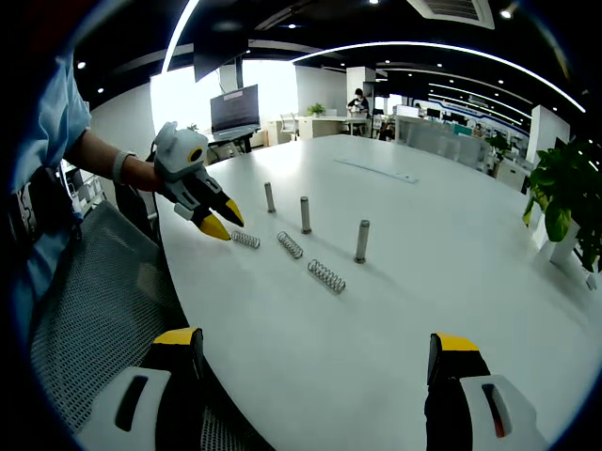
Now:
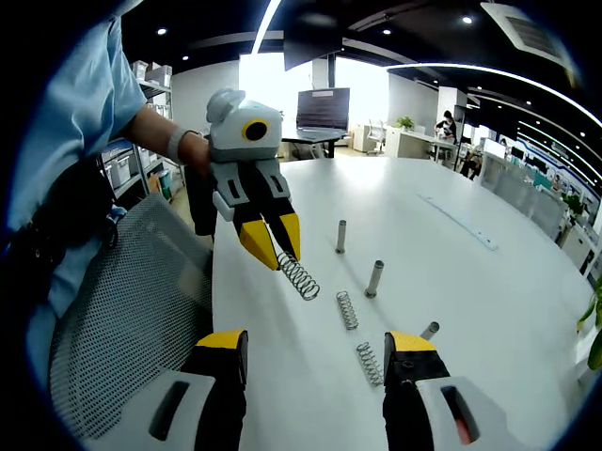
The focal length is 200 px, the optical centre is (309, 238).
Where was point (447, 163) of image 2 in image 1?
[362, 136]
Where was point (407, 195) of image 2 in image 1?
[324, 162]
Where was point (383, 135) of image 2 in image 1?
[296, 127]
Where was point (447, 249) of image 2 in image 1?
[368, 189]
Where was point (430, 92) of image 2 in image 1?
[338, 75]
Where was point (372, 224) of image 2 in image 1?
[295, 187]
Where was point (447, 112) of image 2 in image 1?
[358, 90]
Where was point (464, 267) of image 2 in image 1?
[388, 197]
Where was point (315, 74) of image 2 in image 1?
[223, 79]
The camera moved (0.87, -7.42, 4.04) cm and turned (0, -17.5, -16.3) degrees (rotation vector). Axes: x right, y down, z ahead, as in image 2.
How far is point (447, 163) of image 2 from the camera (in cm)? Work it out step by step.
Same point in image 1: (362, 136)
Lens distortion: too large to triangulate
Estimated depth ≈ 294.5 cm
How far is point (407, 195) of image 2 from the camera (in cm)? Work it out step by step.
Same point in image 1: (324, 162)
Lens distortion: too large to triangulate
Estimated depth ≈ 53.9 cm
